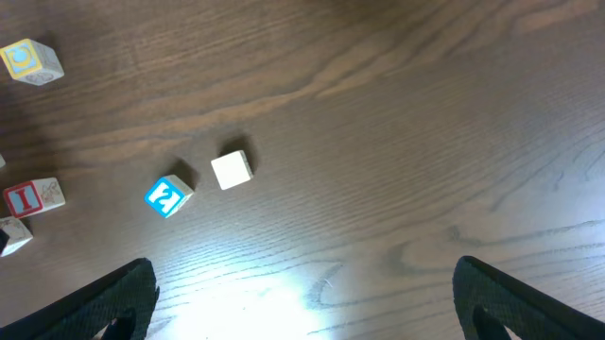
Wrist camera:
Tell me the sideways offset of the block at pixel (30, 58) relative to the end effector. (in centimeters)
25.1 centimeters left

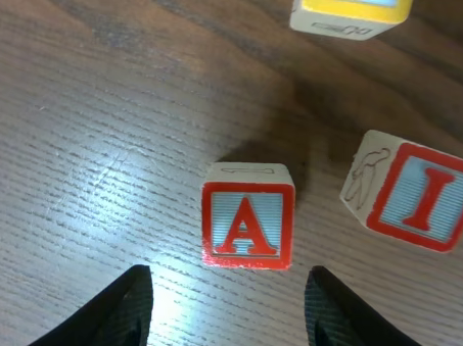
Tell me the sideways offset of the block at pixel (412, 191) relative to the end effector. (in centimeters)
5.8 centimeters right

